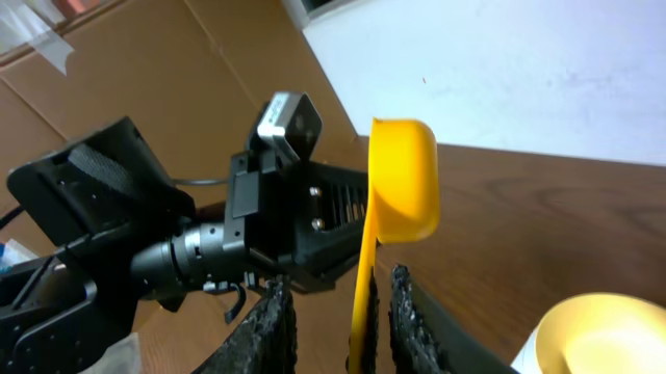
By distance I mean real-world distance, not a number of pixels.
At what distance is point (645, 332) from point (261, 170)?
0.356 m

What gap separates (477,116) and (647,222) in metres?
0.323

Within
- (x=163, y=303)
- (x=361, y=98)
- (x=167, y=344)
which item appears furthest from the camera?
(x=361, y=98)

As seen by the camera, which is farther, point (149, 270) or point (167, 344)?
point (167, 344)

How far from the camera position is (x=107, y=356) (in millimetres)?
821

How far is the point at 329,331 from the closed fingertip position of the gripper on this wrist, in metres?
0.482

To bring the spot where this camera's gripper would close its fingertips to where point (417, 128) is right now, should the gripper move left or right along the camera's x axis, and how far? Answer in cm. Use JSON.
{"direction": "right", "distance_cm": 4.1}

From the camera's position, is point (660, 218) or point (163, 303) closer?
point (163, 303)

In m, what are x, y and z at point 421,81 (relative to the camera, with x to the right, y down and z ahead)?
(0.195, -0.220, 0.714)

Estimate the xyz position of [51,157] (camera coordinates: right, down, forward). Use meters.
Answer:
(-0.145, -0.015, 0.174)

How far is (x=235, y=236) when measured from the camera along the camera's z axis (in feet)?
0.547

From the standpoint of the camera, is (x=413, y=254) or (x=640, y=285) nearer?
(x=640, y=285)

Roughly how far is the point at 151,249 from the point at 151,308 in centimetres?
76.5

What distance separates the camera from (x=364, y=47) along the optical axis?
2.559 feet

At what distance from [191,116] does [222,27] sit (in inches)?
8.96

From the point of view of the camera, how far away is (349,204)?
0.656 ft

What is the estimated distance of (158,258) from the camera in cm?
20.9

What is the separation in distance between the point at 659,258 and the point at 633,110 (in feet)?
0.660

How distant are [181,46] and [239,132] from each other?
9.30 inches

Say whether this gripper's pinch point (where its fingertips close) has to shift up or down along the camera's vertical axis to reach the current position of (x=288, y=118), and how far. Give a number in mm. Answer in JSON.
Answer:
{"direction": "up", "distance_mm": 79}

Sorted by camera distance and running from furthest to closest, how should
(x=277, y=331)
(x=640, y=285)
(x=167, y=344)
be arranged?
(x=167, y=344)
(x=640, y=285)
(x=277, y=331)

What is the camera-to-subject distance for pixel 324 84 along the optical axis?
97.8 centimetres

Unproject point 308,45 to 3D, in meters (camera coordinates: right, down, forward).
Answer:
(-0.059, -0.388, 0.931)

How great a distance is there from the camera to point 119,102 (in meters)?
0.726

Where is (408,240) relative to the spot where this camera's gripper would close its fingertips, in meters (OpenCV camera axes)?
(0.037, -0.009, 0.062)

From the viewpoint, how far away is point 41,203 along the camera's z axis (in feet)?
0.605

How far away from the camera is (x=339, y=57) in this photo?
0.879 metres
